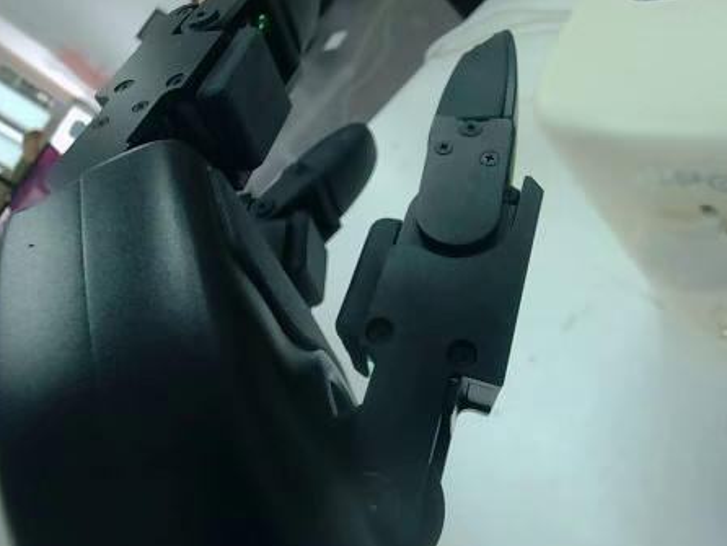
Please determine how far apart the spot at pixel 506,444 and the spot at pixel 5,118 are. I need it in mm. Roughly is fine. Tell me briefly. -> It comes to 3900 mm.
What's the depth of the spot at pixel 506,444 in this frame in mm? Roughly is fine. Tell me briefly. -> 265 mm, roughly.
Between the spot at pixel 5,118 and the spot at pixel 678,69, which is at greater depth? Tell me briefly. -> That would be the spot at pixel 5,118.
